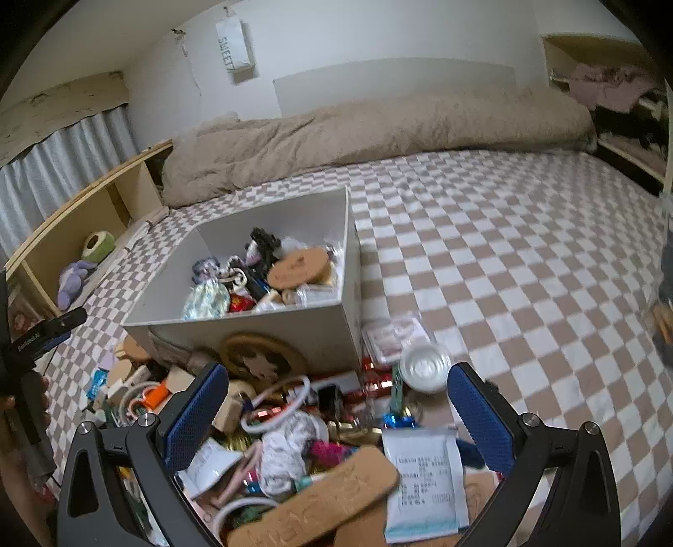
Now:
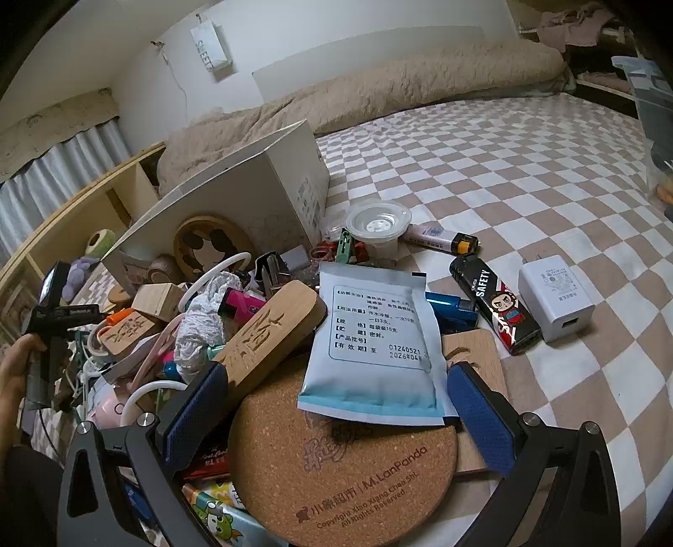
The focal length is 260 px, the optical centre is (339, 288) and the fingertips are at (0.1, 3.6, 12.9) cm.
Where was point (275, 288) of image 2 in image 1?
[342, 428]
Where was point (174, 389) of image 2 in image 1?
[262, 505]
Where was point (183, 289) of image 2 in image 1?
[241, 403]
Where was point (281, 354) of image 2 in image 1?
[369, 502]
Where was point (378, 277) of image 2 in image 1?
[424, 435]
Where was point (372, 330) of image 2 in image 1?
[422, 488]
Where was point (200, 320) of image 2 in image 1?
[287, 462]
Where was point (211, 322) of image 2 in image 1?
[295, 463]
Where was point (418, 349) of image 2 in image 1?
[448, 493]
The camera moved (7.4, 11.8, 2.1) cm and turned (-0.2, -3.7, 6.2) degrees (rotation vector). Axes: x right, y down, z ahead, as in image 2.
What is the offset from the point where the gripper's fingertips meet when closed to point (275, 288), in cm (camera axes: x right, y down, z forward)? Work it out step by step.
Match in image 1: (342, 428)
Lens distortion: too large to triangulate
Depth ≈ 17.9 cm
Right of the camera = (x - centre x) * depth / focal length = (275 - 339) * 17.9 / 260 = -4.4 cm
Down from the camera = (y - centre y) * depth / focal length = (288 - 288) * 17.9 / 260 = 0.0 cm
From the fingertips = (right, down, depth) - fingertips = (-4.4, 0.0, 17.9) - (0.1, 3.6, 12.9) = (-4.5, -3.6, 5.0) cm
Between the fingers? no
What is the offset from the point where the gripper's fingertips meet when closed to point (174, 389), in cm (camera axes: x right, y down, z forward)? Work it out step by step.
Match in image 1: (262, 505)
Lens distortion: too large to triangulate
Depth ≈ 13.8 cm
Right of the camera ≈ -10.9 cm
Down from the camera ≈ 6.7 cm
From the fingertips = (right, down, depth) - fingertips = (-10.9, 6.7, 13.8) - (0.1, 3.6, 12.9) = (-11.0, 3.1, 0.9) cm
Between the fingers? no
